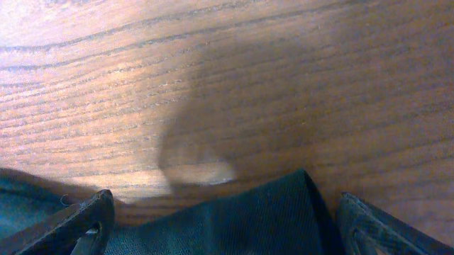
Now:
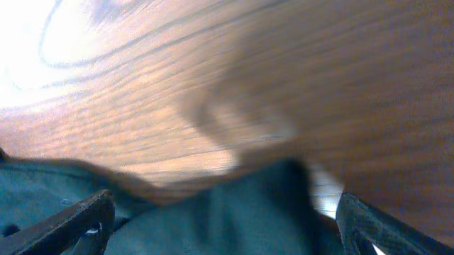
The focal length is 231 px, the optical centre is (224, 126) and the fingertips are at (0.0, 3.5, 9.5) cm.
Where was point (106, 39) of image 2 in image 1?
[68, 24]
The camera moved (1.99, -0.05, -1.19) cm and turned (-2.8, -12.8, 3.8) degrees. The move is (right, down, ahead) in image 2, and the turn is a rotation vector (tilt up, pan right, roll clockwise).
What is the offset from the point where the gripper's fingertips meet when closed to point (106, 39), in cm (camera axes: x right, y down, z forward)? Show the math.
In image 1: (68, 24)
Lens distortion: small
Without the rotation = (68, 24) rotated by (2.8, 12.8, -3.8) degrees = (126, 31)
Parallax in x = 126 - 106 = 20 px
Pixels from centre = 126 - 224 = -98 px
Depth = (focal length · move right - pixels from centre · move ahead) / parallax = (231 · 1.99 - (-98) · (-1.19)) / 20 = (459.69 - 116.62) / 20 = 343.07 / 20 = 17.2 cm
Right of the camera = (x - centre x) · depth / focal length = (106 - 224) · 17.2 / 231 = -8.8 cm
Down from the camera = (y - centre y) · depth / focal length = (39 - 126) · 17.2 / 231 = -6.5 cm
From the fingertips = (right, down, depth) - fingertips = (-8.8, -6.5, 17.2) - (0.0, 3.5, 9.5) = (-8.8, -10.0, 7.7) cm
Would closing now pinch that exact spot? no
